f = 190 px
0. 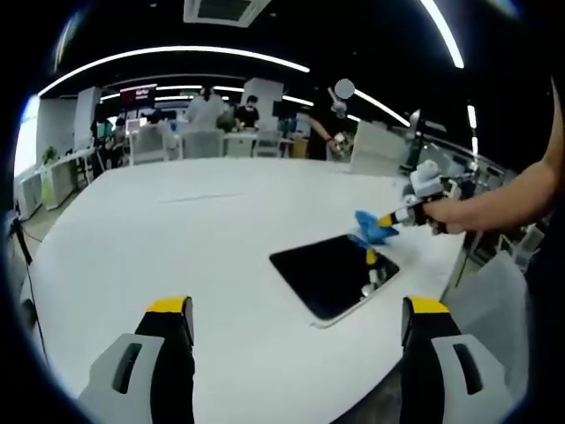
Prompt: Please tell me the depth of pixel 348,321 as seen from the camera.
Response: I'd say 8.9 inches.

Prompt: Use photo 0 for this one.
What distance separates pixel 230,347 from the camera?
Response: Pixel 230,347 sits about 6.6 inches away.

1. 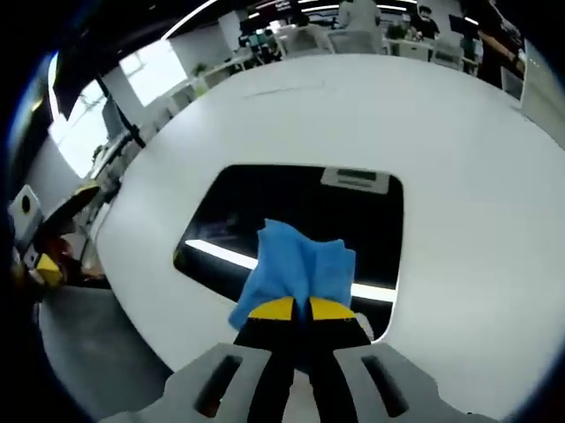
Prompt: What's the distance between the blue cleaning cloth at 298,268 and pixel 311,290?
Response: Approximately 0.7 inches.

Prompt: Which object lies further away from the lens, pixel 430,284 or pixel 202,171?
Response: My answer is pixel 202,171.

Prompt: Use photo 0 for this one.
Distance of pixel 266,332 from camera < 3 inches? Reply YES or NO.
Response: NO

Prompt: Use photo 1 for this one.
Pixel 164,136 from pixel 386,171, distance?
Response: Looks like 26.9 inches.

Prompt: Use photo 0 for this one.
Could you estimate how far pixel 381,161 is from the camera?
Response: About 50.2 inches.

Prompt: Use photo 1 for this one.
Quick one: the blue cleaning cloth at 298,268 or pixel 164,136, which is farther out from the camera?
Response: Farther: pixel 164,136

